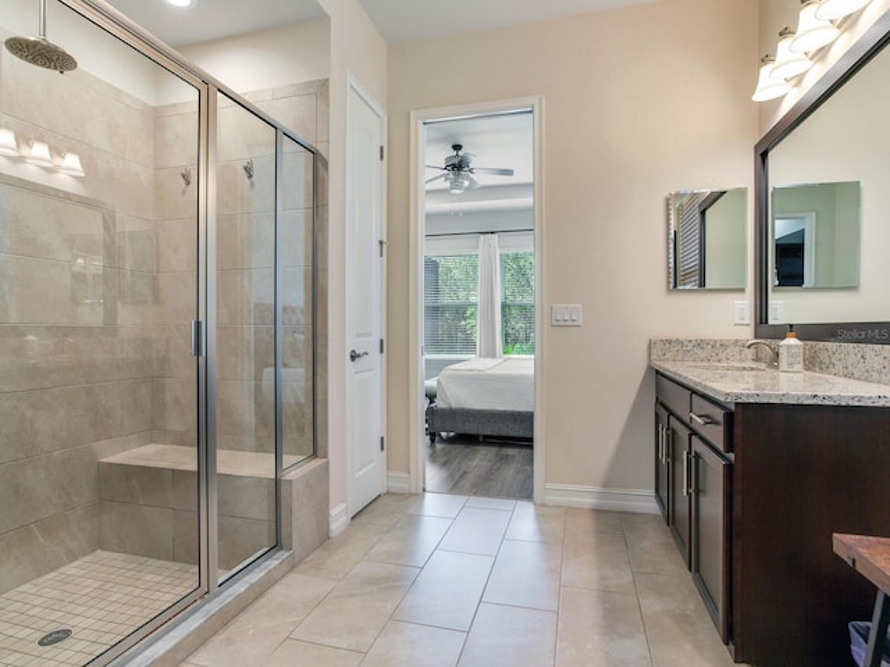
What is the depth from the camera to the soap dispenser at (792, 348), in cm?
204.5
